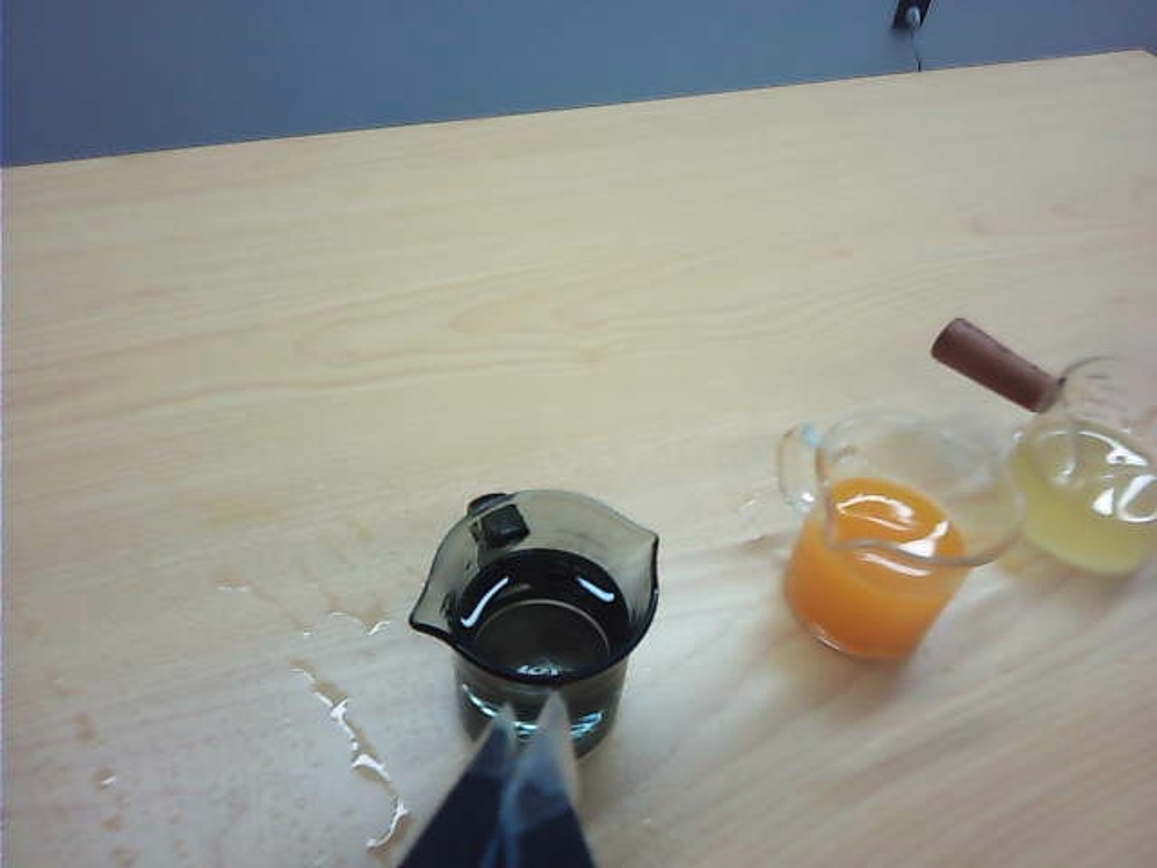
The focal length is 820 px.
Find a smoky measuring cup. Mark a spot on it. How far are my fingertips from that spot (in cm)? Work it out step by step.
Where the fingertips would meet: at (513, 765), depth ≈ 9.5 cm
Smoky measuring cup: at (536, 617), depth ≈ 23.7 cm
Ahead = object depth − fingertip depth = 23.7 − 9.5 = 14.2 cm
Right of the fingertips ≈ -0.7 cm
Down from the fingertips ≈ 1.4 cm
Total distance = √(ahead² + right² + down²) = √(14.2² + (-0.7)² + 1.4²) = 14.3 cm
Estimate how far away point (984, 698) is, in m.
0.265
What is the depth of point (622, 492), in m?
0.313
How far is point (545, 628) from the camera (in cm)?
23.6
